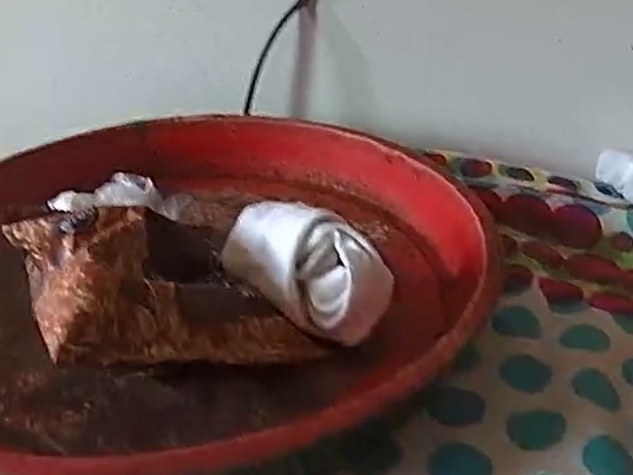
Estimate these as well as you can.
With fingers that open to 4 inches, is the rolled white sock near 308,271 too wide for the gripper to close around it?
No.
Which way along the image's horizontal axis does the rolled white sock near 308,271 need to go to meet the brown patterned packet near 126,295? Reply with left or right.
left
